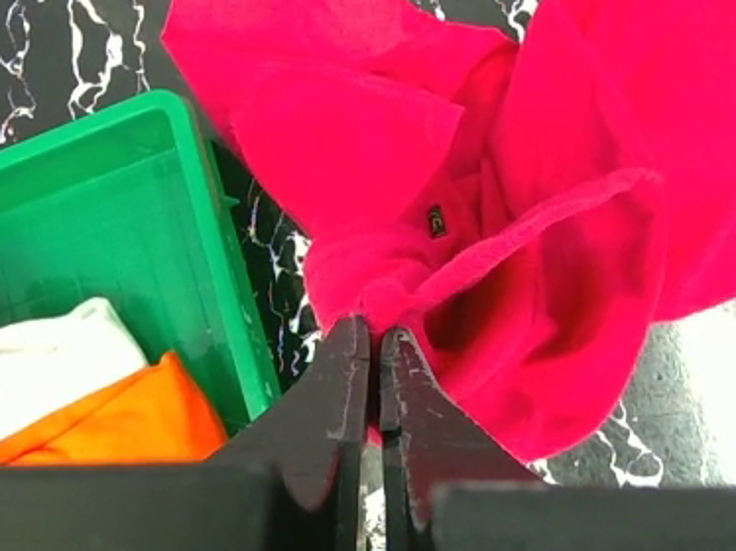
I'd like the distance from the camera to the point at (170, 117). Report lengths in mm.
409mm.
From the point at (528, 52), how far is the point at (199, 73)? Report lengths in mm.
191mm.
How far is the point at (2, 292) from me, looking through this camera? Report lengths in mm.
498mm.
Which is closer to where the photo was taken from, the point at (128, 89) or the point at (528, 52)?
The point at (528, 52).
